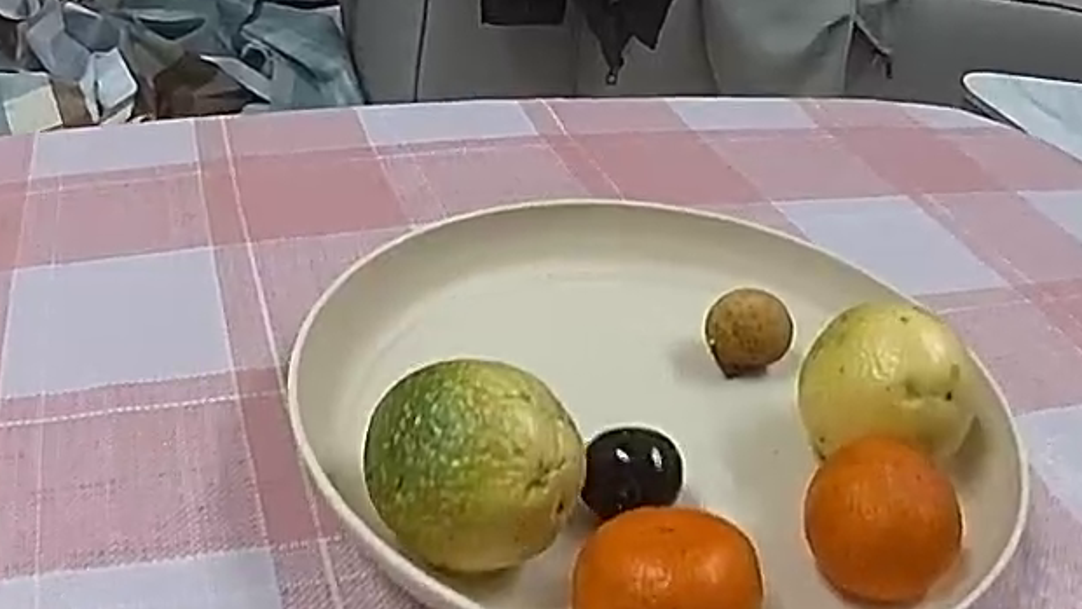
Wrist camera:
Operator: Suppose a light puff of air blows the yellow-green fruit seen at <889, 367> slightly toward the camera's left. Do the yellow-green fruit seen at <889, 367> and the green fruit seen at <472, 454> end up further apart or closer together?
Robot: closer together
Operator: If the yellow-green fruit seen at <889, 367> is towed to the left on screen, is it being pulled toward the green fruit seen at <472, 454>?
Robot: yes
